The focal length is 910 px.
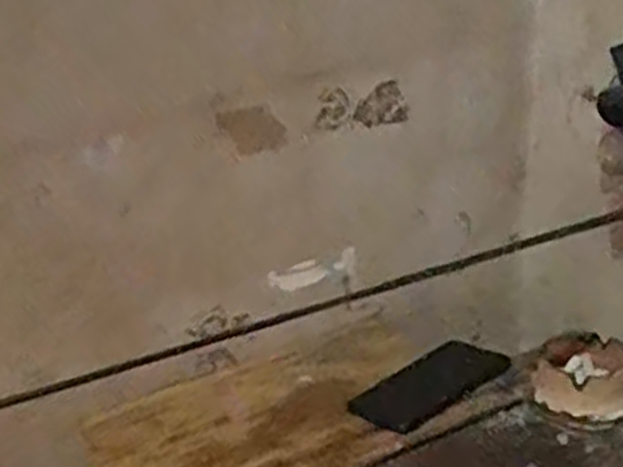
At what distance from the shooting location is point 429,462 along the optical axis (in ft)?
2.527

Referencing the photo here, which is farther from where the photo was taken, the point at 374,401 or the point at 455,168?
the point at 455,168

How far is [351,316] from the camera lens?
1018 millimetres

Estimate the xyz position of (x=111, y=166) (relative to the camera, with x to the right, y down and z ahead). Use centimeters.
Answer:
(-18.6, -6.2, 84.2)

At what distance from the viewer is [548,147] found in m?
1.027

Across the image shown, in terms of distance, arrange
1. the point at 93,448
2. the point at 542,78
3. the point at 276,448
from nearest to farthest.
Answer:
the point at 276,448, the point at 93,448, the point at 542,78

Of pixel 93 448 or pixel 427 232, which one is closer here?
pixel 93 448

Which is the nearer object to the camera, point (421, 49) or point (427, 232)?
point (421, 49)

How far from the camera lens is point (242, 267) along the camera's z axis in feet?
3.131

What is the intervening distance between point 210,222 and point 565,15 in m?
0.429

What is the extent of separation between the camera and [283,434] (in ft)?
2.711

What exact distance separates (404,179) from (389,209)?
1.46 inches

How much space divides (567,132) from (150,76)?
473 millimetres

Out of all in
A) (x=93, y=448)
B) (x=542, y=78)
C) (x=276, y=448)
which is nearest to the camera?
(x=276, y=448)

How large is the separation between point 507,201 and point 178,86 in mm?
419

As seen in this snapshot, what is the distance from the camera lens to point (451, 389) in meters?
0.858

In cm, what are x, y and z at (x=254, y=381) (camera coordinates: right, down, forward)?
(-5.8, 15.2, 93.4)

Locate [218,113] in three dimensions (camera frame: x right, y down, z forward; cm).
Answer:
(-8.8, -11.4, 86.5)

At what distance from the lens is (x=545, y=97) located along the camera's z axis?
100.3cm

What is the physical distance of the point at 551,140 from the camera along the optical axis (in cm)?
102.4

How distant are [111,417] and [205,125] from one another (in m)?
0.299

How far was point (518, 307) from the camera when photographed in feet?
3.540

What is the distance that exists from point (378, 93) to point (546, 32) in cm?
19.5
